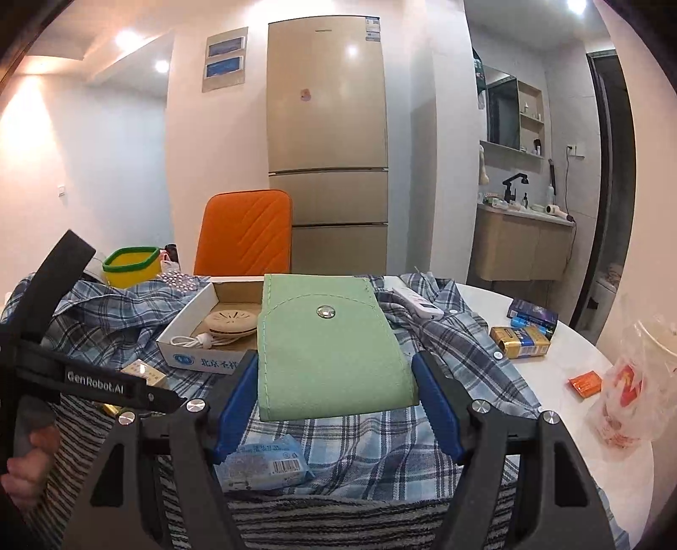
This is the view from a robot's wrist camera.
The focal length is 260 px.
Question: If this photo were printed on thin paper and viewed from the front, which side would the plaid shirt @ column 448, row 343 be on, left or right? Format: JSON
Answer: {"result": "right"}

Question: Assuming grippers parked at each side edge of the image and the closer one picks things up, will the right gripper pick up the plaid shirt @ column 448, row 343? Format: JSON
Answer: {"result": "yes"}

